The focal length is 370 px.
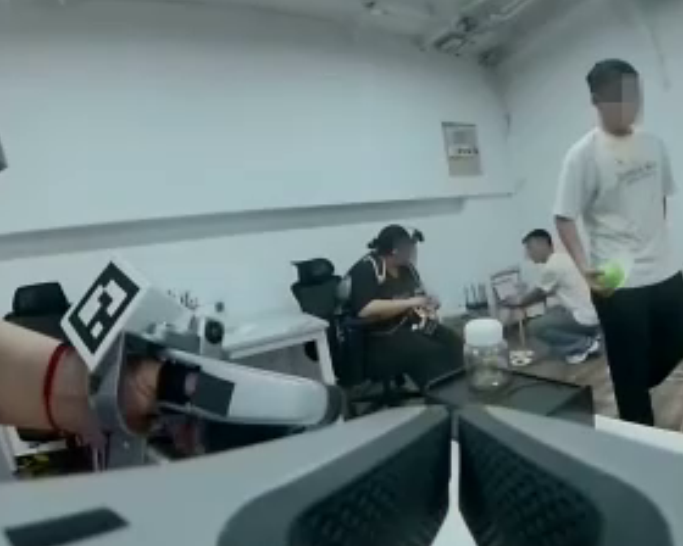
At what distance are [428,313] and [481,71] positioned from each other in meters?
2.936

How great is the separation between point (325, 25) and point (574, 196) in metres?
2.676

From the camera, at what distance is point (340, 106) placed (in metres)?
2.844

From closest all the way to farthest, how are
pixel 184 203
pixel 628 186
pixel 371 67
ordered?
pixel 628 186, pixel 184 203, pixel 371 67

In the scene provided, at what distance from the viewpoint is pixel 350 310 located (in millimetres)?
2118

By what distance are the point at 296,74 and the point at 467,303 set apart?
8.167ft

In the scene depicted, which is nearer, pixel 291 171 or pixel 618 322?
pixel 618 322

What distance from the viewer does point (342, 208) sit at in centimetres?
291.5

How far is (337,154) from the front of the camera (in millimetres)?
2842

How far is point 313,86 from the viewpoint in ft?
9.046

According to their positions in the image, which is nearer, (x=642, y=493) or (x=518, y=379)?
(x=642, y=493)

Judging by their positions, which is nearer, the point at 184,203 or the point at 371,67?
the point at 184,203

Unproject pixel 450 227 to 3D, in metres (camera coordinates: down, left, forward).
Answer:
(-0.410, -0.987, 3.259)

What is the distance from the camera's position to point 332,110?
2.824 m

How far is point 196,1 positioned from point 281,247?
6.525 ft

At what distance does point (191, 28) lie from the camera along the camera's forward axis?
2415 mm

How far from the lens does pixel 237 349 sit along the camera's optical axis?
1.713 metres

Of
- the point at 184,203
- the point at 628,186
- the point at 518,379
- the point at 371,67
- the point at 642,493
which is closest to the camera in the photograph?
the point at 642,493

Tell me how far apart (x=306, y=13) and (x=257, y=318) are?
7.937 feet

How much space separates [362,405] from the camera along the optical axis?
2414 mm

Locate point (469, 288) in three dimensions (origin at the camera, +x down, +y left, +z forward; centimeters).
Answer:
(16.7, -118.4, 330.6)

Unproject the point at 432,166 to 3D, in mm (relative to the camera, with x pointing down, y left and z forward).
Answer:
(-963, -803, 3161)

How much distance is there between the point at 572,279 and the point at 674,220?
1.030 meters
